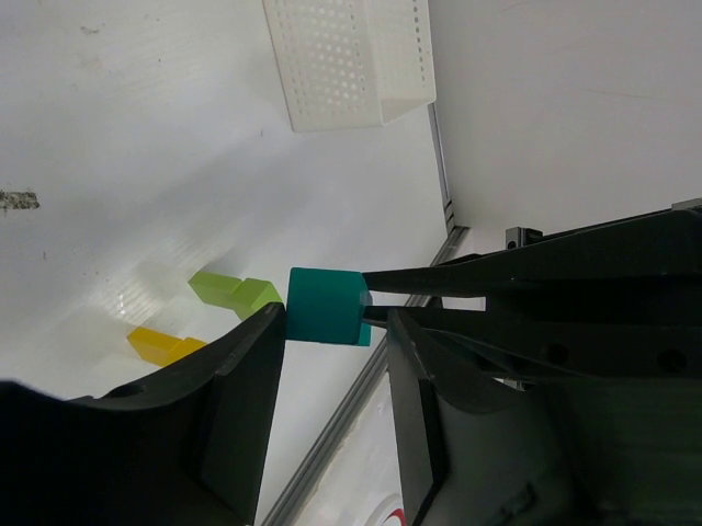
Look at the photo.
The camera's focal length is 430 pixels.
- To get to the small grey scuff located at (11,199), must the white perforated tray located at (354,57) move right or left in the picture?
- left
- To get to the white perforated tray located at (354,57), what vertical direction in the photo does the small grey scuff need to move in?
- up
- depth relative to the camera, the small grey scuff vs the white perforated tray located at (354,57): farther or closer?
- closer
